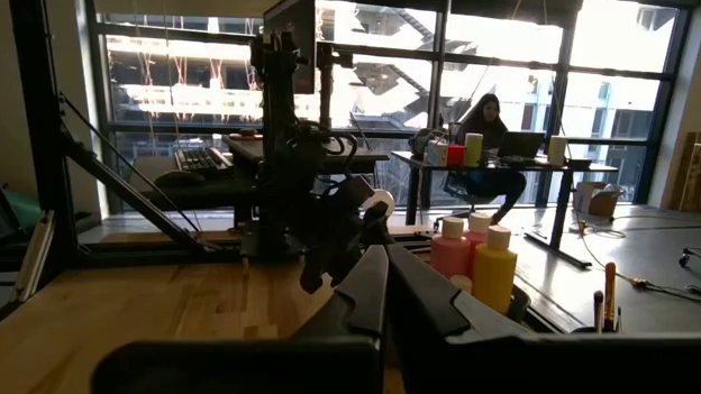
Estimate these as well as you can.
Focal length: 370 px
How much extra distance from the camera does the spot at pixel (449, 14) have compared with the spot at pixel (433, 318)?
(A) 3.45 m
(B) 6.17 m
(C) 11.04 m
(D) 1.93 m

A

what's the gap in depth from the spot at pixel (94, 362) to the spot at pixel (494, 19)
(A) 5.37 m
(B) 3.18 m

B

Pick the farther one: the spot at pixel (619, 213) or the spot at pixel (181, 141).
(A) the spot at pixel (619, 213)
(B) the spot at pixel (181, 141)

A

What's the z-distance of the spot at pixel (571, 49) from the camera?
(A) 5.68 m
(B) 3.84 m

B

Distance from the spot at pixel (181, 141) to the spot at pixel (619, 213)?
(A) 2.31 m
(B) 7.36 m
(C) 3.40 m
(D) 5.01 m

D

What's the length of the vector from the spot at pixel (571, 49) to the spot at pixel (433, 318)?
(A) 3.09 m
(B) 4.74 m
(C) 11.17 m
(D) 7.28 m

B

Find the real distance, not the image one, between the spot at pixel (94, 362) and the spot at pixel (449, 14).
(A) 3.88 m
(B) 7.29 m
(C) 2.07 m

A

